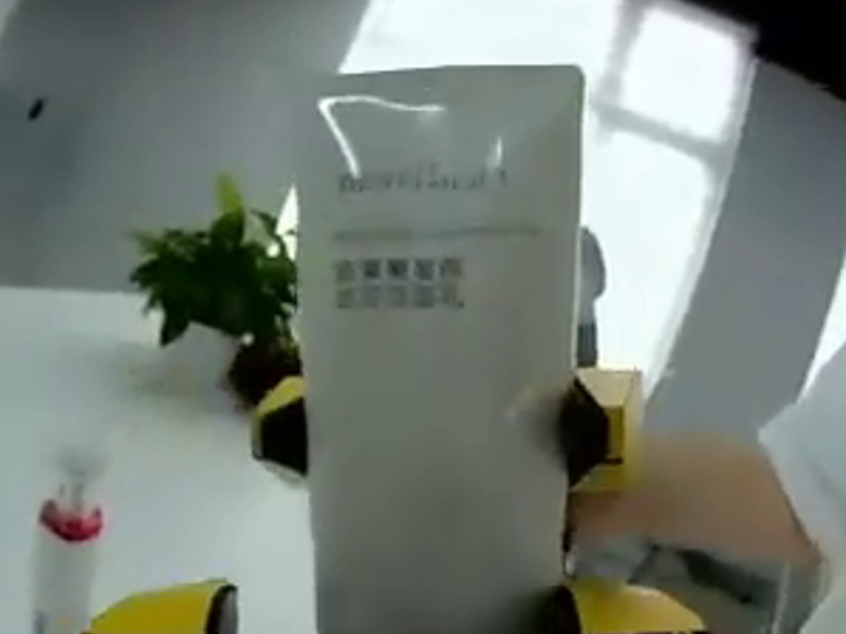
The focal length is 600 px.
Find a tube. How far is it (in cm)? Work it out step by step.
Position in the image: (439, 174)
Endpoints: (308, 479), (563, 487)
Size in pixels = √((563 - 308)² + (487 - 479)²) = 255 px
Physical size ≈ 4.2 cm
Depth = focal length · physical size / size in pixels = 600 · 4.2 / 255 = 9.9 cm
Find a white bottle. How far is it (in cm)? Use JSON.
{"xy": [69, 533], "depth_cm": 33.7}
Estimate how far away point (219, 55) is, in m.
2.530
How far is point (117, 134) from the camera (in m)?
2.645
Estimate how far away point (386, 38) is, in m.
2.385
